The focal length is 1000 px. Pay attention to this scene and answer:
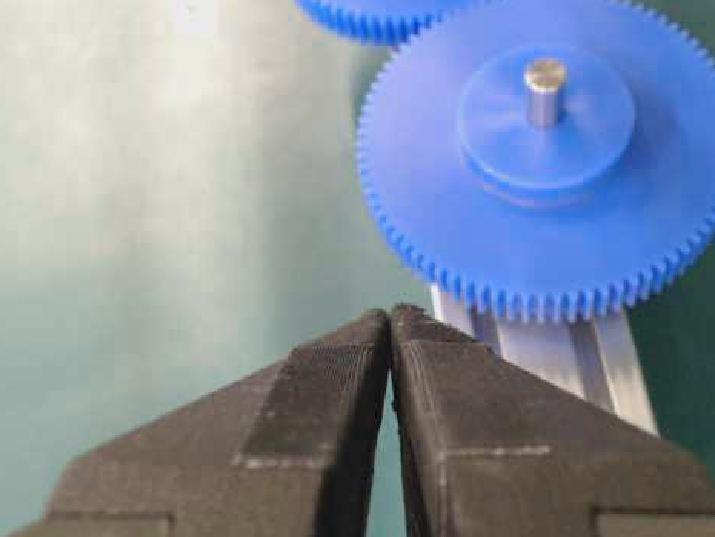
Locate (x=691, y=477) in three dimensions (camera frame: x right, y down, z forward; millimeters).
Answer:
(27, 17, 80)

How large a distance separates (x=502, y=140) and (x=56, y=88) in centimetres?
20.8

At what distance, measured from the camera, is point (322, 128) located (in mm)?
392

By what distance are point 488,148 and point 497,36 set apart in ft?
0.16

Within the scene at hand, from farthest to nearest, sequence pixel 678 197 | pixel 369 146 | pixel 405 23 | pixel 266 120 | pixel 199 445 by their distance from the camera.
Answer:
1. pixel 266 120
2. pixel 405 23
3. pixel 369 146
4. pixel 678 197
5. pixel 199 445

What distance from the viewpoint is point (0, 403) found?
35.4cm

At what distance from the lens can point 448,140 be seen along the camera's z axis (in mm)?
317

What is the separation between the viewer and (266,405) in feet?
0.33

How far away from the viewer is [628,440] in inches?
3.39

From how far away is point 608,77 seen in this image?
0.31 metres

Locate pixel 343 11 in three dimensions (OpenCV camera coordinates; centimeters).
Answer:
(-0.5, -8.8, 34.8)

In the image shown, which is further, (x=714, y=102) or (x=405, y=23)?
(x=405, y=23)

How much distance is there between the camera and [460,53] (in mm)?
331

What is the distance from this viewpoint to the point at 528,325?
1.014 ft

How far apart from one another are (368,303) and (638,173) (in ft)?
0.34

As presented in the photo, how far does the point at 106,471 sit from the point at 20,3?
411mm

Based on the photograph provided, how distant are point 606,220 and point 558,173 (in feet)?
0.07

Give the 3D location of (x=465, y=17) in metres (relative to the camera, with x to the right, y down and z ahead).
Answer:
(0.036, -0.084, 0.338)

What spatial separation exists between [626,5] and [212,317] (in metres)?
0.18

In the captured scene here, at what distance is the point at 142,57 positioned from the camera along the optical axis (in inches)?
16.68

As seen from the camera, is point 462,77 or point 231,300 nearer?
point 462,77

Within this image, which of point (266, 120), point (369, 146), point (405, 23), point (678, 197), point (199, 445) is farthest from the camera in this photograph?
point (266, 120)
